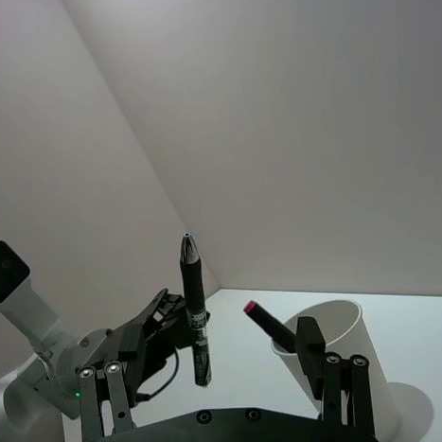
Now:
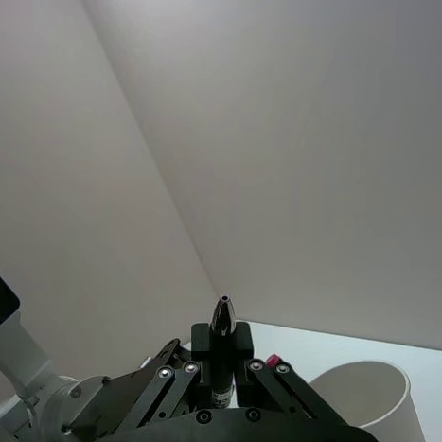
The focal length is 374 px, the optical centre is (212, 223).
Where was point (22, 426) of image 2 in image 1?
[40, 379]
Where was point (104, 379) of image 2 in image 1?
[107, 331]
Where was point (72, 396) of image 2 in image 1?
[81, 345]
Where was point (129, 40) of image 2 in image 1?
[105, 26]
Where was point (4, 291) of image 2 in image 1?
[16, 261]
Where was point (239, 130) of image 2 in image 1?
[216, 108]
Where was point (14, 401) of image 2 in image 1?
[31, 360]
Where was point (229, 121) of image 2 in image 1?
[206, 100]
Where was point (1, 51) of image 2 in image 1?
out of view
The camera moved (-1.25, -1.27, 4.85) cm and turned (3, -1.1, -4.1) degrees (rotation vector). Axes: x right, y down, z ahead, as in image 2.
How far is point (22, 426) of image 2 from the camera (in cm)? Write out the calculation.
Match in image 1: (40, 379)
Lens distortion: small
Corrected for the turn = (40, 379) rotated by (-3, 1.1, 4.1) degrees = (33, 388)
Disparity in y = 388 - 426 = -38 px
Pixels from centre = 388 - 223 = 165 px
Depth = (focal length * move down - pixels from centre * move ahead) / disparity = (374 * (-1.27) - 165 * 4.85) / (-38) = (-474.98 - 800.25) / (-38) = -1275.23 / (-38) = 33.6 cm
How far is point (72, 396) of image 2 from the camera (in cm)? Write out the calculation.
Match in image 1: (81, 345)
Lens distortion: small
Corrected for the turn = (81, 345) rotated by (-3, 1.1, 4.1) degrees = (78, 357)
Disparity in y = 357 - 396 = -39 px
Pixels from centre = 357 - 223 = 134 px
Depth = (focal length * move down - pixels from centre * move ahead) / disparity = (374 * (-1.27) - 134 * 4.85) / (-39) = (-474.98 - 649.9) / (-39) = -1124.88 / (-39) = 28.8 cm
